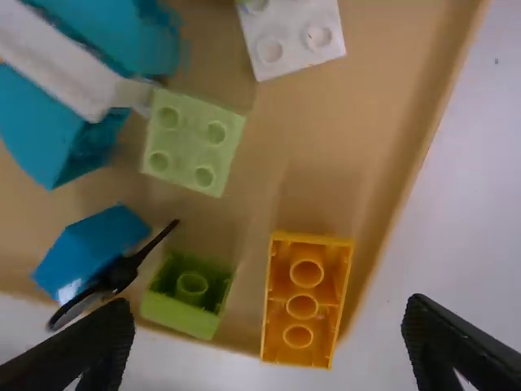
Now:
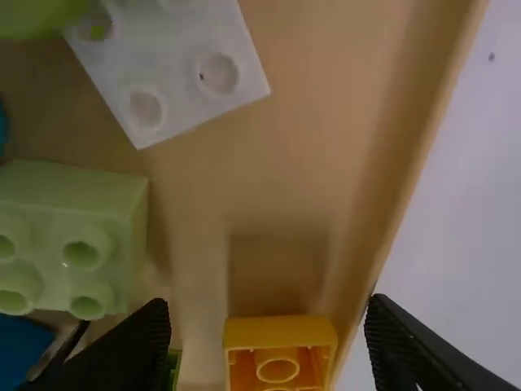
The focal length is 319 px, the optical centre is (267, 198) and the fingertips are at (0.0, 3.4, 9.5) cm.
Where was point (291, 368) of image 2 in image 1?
[318, 273]
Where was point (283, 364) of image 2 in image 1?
[312, 268]
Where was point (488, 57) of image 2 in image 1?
[494, 61]
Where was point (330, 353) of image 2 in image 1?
[349, 257]
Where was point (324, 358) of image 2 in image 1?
[344, 263]
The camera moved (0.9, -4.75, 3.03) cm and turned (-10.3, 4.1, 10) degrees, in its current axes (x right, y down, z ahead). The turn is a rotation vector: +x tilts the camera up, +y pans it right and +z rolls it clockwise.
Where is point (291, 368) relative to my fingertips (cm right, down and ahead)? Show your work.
Match in image 1: (318, 273)
Lens distortion: small
Without the rotation = (318, 273) rotated by (10.3, -4.1, -10) degrees = (301, 207)
Shift in y = 207 - 368 = -161 px
Pixels from centre = 207 - 198 = 9 px
Depth = (focal length × move down - pixels from centre × move ahead) / shift = (319 × (-4.75) - 9 × 3.03) / (-161) = (-1515.25 - 27.27) / (-161) = -1542.52 / (-161) = 9.6 cm
Right of the camera = (x - centre x) × depth / focal length = (291 - 267) × 9.6 / 319 = 0.7 cm
Down from the camera = (y - centre y) × depth / focal length = (368 - 198) × 9.6 / 319 = 5.1 cm
From the fingertips = (right, down, depth) - fingertips = (0.7, 5.1, 9.6) - (0.0, 3.4, 9.5) = (0.7, 1.7, 0.1) cm
Between the fingers? maybe
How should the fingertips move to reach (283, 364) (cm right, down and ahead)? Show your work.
Match in image 1: (312, 268)
Lens distortion: small
Without the rotation = (312, 268) rotated by (10.3, -4.1, -10) degrees = (294, 203)
Shift in y = 203 - 364 = -161 px
Pixels from centre = 203 - 198 = 5 px
Depth = (focal length × move down - pixels from centre × move ahead) / shift = (319 × (-4.75) - 5 × 3.03) / (-161) = (-1515.25 - 15.15) / (-161) = -1530.4 / (-161) = 9.5 cm
Right of the camera = (x - centre x) × depth / focal length = (283 - 267) × 9.5 / 319 = 0.5 cm
Down from the camera = (y - centre y) × depth / focal length = (364 - 198) × 9.5 / 319 = 4.9 cm
From the fingertips = (right, down, depth) - fingertips = (0.5, 4.9, 9.5) - (0.0, 3.4, 9.5) = (0.5, 1.5, 0.0) cm
Between the fingers? maybe
